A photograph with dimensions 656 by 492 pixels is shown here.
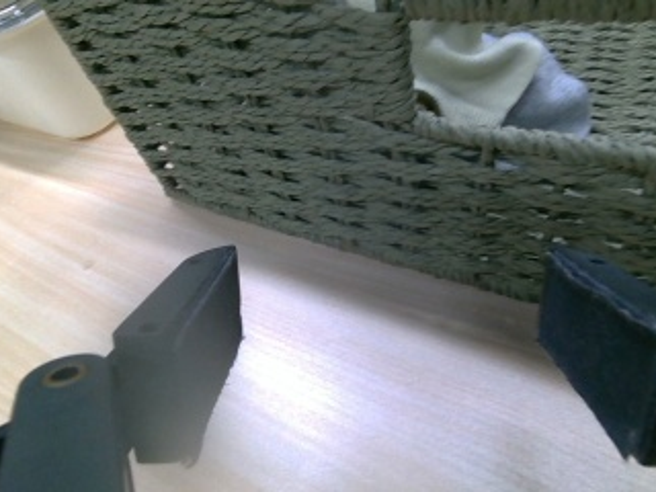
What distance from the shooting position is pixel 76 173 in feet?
0.93

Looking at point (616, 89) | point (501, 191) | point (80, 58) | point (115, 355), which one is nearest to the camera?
point (115, 355)

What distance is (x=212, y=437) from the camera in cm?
15.6

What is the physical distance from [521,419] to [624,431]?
71mm

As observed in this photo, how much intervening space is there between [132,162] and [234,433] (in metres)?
0.19

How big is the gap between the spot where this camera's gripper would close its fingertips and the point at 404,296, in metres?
0.06

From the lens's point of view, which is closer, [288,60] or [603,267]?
[603,267]

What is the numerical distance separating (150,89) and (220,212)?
6.7 cm

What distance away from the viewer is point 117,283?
214mm

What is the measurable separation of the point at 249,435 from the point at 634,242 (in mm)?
133

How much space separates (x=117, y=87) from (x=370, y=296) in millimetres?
136

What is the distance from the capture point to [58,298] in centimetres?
21.8

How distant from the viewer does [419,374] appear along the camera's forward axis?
15.1 centimetres

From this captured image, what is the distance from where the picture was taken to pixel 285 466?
14.3cm

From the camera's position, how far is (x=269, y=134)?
0.16 metres

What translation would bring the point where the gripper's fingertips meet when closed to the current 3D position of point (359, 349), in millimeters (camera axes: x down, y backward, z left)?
(32, -51, 3)

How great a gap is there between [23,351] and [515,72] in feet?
0.80

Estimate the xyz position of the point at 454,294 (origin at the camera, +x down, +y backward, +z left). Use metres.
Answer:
(0.018, -0.167, -0.048)

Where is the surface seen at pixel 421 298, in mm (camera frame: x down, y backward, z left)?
(20, -170, -36)

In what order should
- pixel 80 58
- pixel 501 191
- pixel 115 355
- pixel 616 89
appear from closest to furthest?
1. pixel 115 355
2. pixel 501 191
3. pixel 80 58
4. pixel 616 89

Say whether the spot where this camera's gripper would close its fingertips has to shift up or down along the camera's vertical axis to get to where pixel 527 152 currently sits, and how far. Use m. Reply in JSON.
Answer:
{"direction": "up", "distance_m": 0.031}

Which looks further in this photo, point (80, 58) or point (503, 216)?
point (80, 58)

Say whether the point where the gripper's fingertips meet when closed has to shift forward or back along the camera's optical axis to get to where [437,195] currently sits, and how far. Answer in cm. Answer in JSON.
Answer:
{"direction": "forward", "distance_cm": 2.9}

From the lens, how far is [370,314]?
17.0 centimetres

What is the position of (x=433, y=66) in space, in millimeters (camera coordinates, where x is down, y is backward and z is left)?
(-71, -174, -42)

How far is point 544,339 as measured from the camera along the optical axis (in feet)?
0.30

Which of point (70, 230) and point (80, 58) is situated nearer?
point (80, 58)
